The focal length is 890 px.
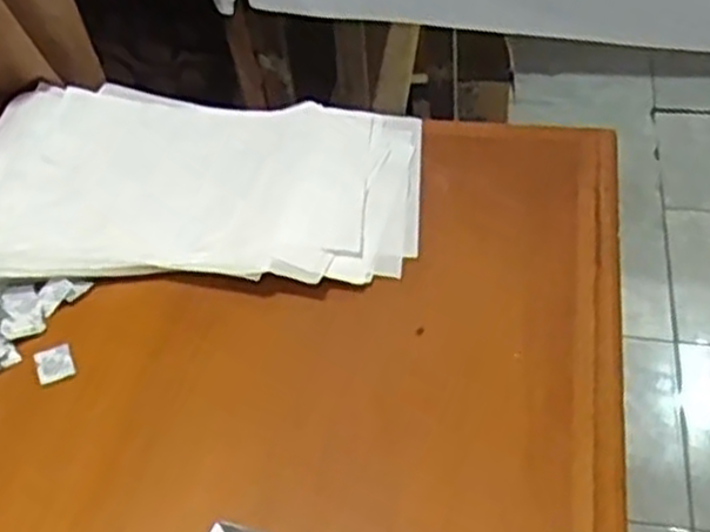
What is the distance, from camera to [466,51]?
2020 mm

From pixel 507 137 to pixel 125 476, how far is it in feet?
1.630

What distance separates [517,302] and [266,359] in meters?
0.219

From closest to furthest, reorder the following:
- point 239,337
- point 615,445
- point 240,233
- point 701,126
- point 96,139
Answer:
point 615,445, point 239,337, point 240,233, point 96,139, point 701,126

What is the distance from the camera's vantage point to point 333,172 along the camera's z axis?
0.867 meters

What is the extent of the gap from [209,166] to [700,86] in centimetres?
157.6

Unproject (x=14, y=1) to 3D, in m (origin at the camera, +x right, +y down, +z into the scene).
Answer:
(-0.359, -0.279, 0.937)

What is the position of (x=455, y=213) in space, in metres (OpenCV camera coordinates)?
(0.093, -0.049, 0.829)

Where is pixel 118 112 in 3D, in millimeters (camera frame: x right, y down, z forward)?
(-253, -164, 949)

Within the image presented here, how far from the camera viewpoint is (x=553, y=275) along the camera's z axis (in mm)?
776

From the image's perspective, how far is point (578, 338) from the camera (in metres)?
0.726

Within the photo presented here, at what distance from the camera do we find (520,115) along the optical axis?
2194 millimetres

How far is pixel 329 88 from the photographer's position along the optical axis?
1714 millimetres

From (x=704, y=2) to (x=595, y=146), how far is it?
0.381 metres

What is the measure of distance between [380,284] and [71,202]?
319mm

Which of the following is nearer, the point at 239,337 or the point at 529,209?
the point at 239,337

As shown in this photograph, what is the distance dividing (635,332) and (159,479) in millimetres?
1238

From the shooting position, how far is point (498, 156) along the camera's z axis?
0.876m

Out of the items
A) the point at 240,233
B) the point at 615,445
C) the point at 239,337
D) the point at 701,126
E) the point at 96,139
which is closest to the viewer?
the point at 615,445

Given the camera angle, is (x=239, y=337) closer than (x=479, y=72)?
Yes

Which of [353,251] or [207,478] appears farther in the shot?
[353,251]

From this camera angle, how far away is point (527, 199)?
2.747 ft

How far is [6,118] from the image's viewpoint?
95.1 centimetres
